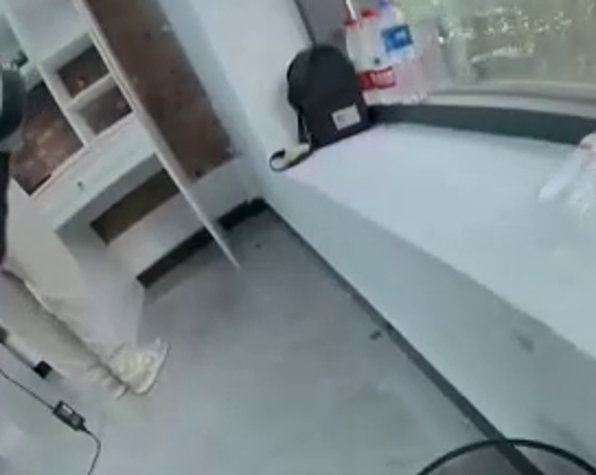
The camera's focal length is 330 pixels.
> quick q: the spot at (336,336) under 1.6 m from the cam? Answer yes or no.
Yes.
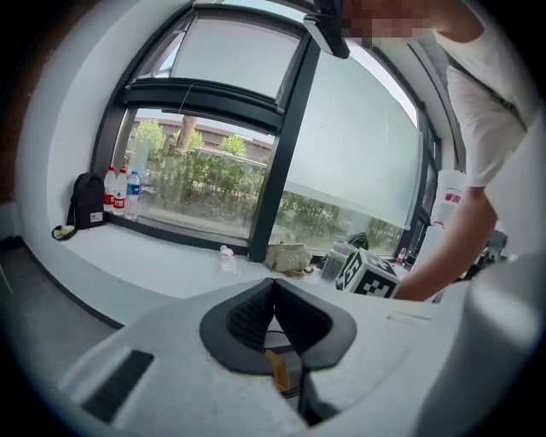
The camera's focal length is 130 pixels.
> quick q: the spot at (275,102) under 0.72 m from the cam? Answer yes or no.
Yes.
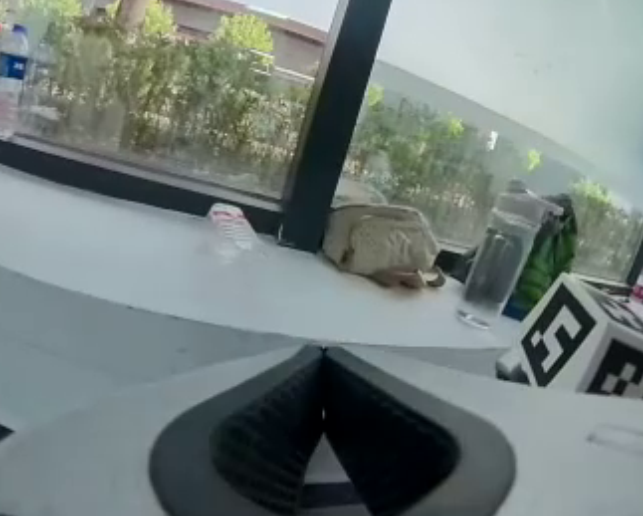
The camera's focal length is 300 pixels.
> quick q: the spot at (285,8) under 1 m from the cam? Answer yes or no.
Yes.
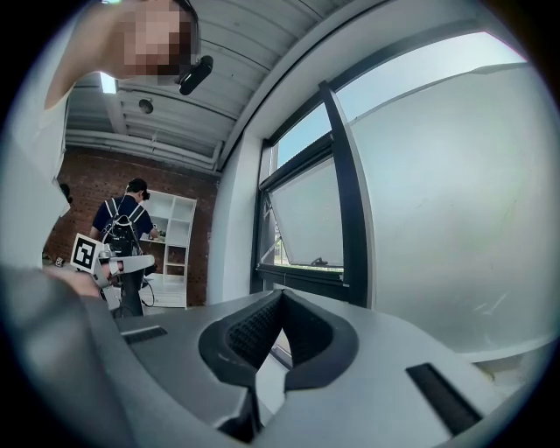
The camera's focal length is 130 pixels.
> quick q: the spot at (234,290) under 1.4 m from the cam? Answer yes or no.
Yes.
